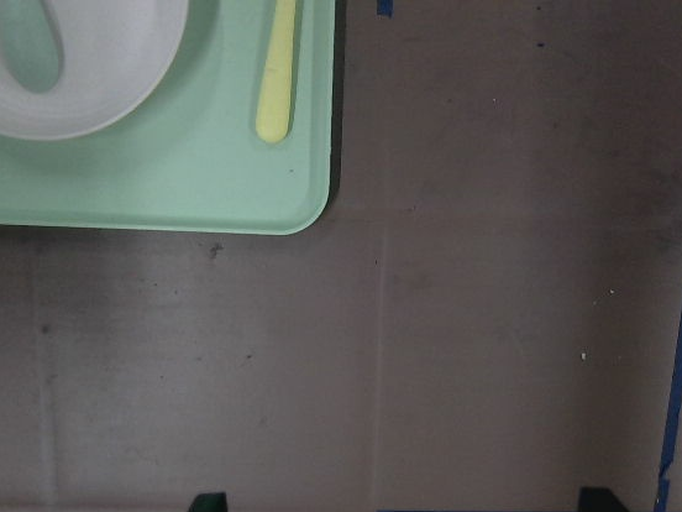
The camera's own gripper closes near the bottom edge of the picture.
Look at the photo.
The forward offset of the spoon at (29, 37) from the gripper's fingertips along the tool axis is 9.2 inches.
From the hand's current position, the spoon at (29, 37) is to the left.
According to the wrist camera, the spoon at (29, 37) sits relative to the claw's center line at 8.1 inches up.
